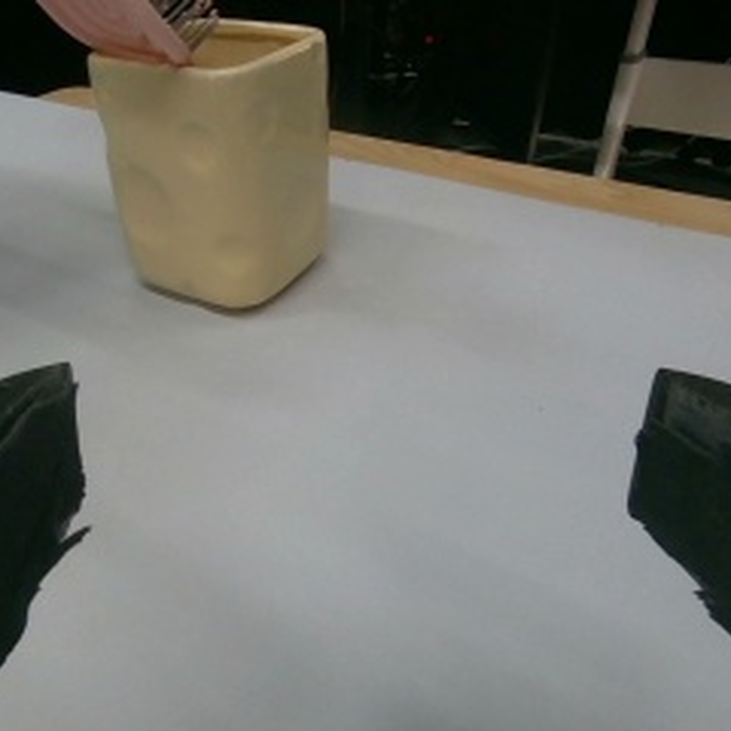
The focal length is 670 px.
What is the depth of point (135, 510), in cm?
22.6
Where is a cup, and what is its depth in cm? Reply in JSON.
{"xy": [223, 169], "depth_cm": 26.4}
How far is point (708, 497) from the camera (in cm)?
7.6
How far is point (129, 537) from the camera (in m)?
0.22
